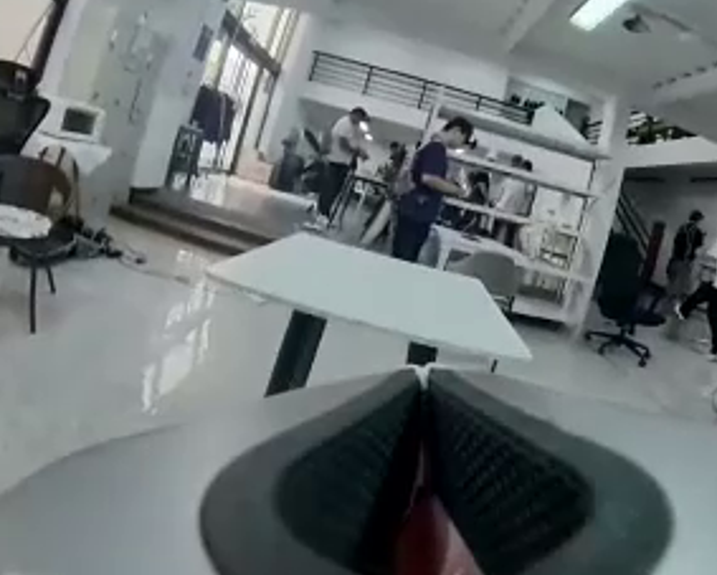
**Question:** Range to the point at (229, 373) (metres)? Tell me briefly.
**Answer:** 1.91 m from the camera.

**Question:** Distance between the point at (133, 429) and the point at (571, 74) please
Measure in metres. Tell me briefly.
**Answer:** Looks like 4.58 m.

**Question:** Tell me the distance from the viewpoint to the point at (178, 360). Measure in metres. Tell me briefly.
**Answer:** Roughly 1.86 m.

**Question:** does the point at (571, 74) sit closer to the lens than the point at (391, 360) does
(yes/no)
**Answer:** no

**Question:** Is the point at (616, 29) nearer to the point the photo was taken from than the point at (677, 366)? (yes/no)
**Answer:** yes

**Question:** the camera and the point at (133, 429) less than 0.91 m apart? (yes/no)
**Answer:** no

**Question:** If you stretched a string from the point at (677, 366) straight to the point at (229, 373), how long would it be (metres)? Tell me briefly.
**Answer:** Estimated: 4.04 m.

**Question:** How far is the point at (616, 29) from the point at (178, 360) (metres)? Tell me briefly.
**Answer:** Somewhere around 4.05 m.

